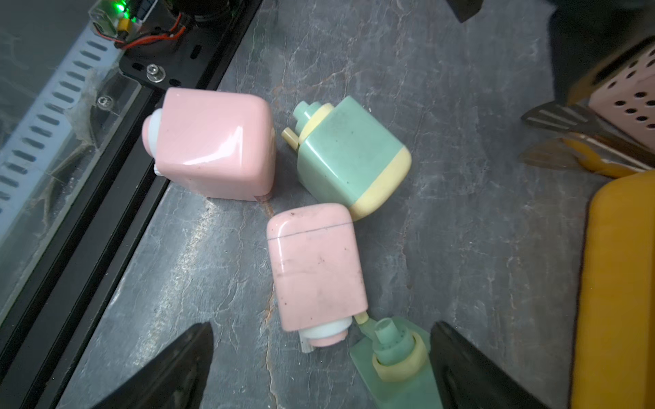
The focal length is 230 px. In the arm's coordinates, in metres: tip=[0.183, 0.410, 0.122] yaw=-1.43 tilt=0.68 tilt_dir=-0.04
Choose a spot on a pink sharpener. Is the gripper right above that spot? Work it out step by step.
Pink sharpener: at (315, 269)
Where the gripper would land: (313, 313)
Error right in the picture: about 0.001 m
Error up in the picture: about 0.022 m
Picture right, in the arm's axes = (cos(yaw), sin(yaw)) = (cos(-1.43), sin(-1.43)) = (0.140, -0.990)
Picture up, in the arm's axes = (-sin(yaw), cos(yaw)) = (0.990, 0.140)
Move = error right * picture right + error up * picture up = 0.001 * (0.140, -0.990) + 0.022 * (0.990, 0.140) = (0.022, 0.002) m
Goal = tip + move = (0.183, 0.410) + (0.022, 0.002) = (0.205, 0.412) m
Length of the move = sqrt(0.022^2 + 0.002^2) = 0.022 m
Lined up (within 0.02 m)? 0.022 >= 0.02, so no
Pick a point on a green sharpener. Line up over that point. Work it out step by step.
Green sharpener: at (393, 354)
Where the gripper would land: (313, 313)
Error right in the picture: about 0.051 m
Error up in the picture: about -0.024 m
Picture right, in the arm's axes = (cos(yaw), sin(yaw)) = (cos(-1.43), sin(-1.43)) = (0.140, -0.990)
Picture up, in the arm's axes = (-sin(yaw), cos(yaw)) = (0.990, 0.140)
Move = error right * picture right + error up * picture up = 0.051 * (0.140, -0.990) + (-0.024) * (0.990, 0.140) = (-0.017, -0.054) m
Goal = tip + move = (0.183, 0.410) + (-0.017, -0.054) = (0.166, 0.356) m
Length of the move = sqrt((-0.017)^2 + (-0.054)^2) = 0.057 m
Lined up already (within 0.02 m)? 0.057 >= 0.02, so no
